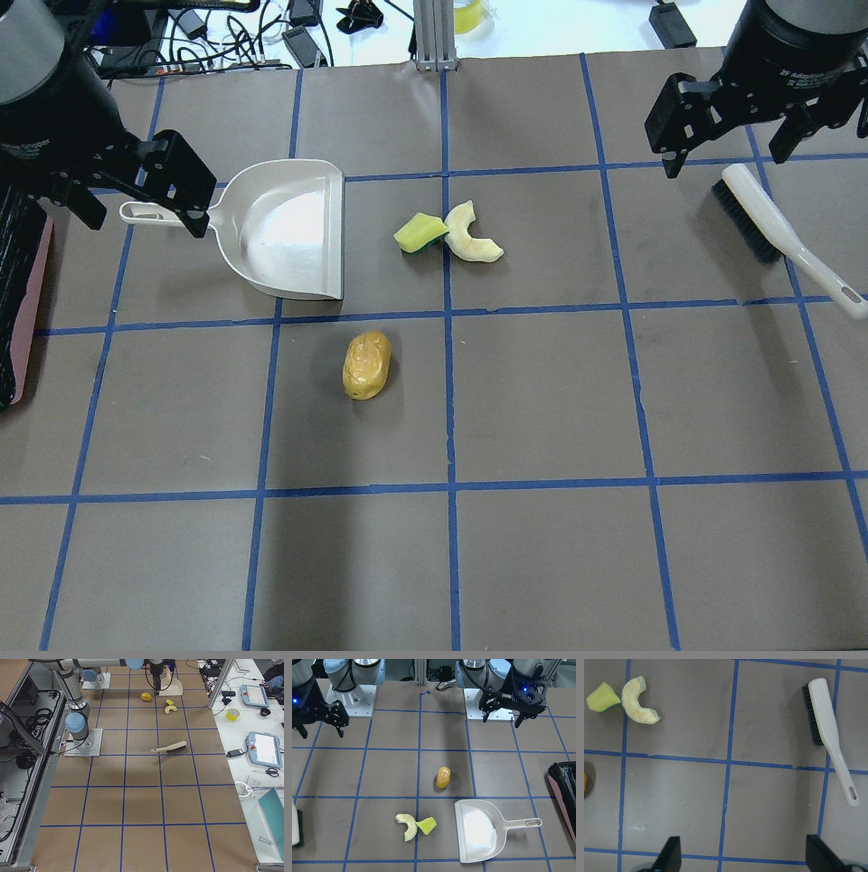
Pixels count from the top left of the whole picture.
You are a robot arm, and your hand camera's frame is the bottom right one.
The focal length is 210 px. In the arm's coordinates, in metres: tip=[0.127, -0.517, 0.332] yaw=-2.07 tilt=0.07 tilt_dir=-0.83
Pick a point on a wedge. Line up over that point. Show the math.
Wedge: at (603, 697)
Going straight down, the gripper lands at: (729, 787)
Offset right in the image ≈ -0.268 m
Offset up in the image ≈ 0.203 m
Image right, in the arm's axes = (cos(yaw), sin(yaw)) = (cos(-2.07), sin(-2.07)) = (-0.479, -0.878)
Image up, in the arm's axes = (-sin(yaw), cos(yaw)) = (0.878, -0.479)
Move = offset right × image right + offset up × image up = -0.268 × (-0.479, -0.878) + 0.203 × (0.878, -0.479) = (0.307, 0.138) m
Target = tip + move = (0.127, -0.517) + (0.307, 0.138) = (0.434, -0.379) m
Length of the move = √(0.307² + 0.138²) = 0.337 m
Lined up before the move (within 0.02 m)? 0.337 ≥ 0.02, so no
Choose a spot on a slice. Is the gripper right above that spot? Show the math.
Slice: at (630, 700)
Going straight down, the gripper lands at: (729, 787)
Offset right in the image ≈ -0.212 m
Offset up in the image ≈ 0.197 m
Image right, in the arm's axes = (cos(yaw), sin(yaw)) = (cos(-2.07), sin(-2.07)) = (-0.479, -0.878)
Image up, in the arm's axes = (-sin(yaw), cos(yaw)) = (0.878, -0.479)
Move = offset right × image right + offset up × image up = -0.212 × (-0.479, -0.878) + 0.197 × (0.878, -0.479) = (0.275, 0.092) m
Target = tip + move = (0.127, -0.517) + (0.275, 0.092) = (0.402, -0.425) m
Length of the move = √(0.275² + 0.092²) = 0.290 m
Lined up (within 0.02 m)? 0.290 ≥ 0.02, so no
